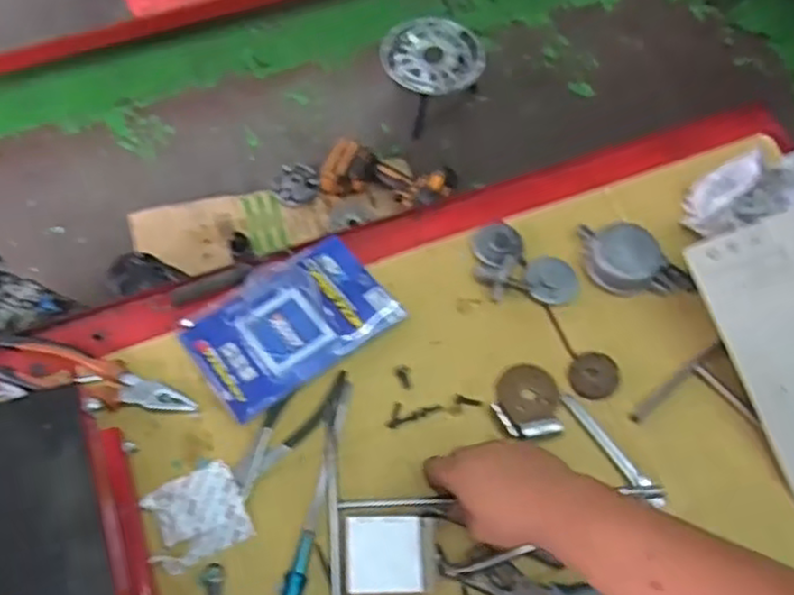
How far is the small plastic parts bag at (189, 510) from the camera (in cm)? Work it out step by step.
Edge pixels: (154, 560), (249, 514)
True size: about 9.7 cm
Apparent size = sqrt((249 - 154)^2 + (560 - 514)^2) = 106 px
Focal length: about 710 px
Distance from the camera = focal length * true size / apparent size = 710 * 9.7 / 106 = 65.0 cm
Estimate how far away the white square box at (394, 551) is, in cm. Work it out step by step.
Edge pixels: (343, 554), (434, 554)
True size: about 8.1 cm
Apparent size = 434 - 343 = 91 px
Distance from the camera = focal length * true size / apparent size = 710 * 8.1 / 91 = 63.2 cm
